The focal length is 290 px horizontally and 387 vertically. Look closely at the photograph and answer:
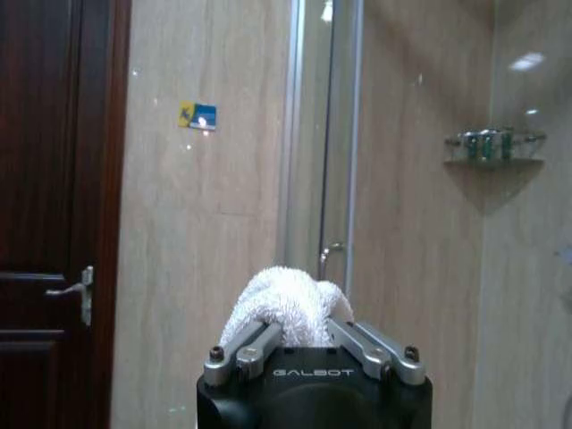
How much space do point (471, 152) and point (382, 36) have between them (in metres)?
0.487

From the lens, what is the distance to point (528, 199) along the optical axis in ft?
3.446

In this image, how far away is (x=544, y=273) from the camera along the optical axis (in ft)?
3.207

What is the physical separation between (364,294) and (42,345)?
1131mm

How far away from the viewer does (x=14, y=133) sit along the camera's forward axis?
0.947m

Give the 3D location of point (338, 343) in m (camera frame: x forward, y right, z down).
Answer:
(0.156, 0.025, 0.050)

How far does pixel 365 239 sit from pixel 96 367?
963 millimetres

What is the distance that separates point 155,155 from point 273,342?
0.936 meters

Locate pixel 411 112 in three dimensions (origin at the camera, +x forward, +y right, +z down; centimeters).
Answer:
(114.9, 47.5, -31.9)

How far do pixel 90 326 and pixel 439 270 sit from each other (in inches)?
51.59

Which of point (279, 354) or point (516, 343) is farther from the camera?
point (516, 343)

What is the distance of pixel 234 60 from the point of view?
1.000m

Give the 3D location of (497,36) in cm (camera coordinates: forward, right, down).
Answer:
(120.9, 85.6, -57.2)

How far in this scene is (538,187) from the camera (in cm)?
102.2

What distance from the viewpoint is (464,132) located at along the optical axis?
1172 mm

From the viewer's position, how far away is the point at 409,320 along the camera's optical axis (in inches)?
45.45

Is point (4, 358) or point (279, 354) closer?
point (279, 354)

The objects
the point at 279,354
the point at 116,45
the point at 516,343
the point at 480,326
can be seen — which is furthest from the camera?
the point at 480,326

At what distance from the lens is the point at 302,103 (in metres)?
1.010

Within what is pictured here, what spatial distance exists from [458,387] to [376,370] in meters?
1.336

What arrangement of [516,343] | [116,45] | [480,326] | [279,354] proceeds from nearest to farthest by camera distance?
1. [279,354]
2. [116,45]
3. [516,343]
4. [480,326]

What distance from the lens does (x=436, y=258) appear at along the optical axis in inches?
46.38

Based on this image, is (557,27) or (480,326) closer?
(557,27)
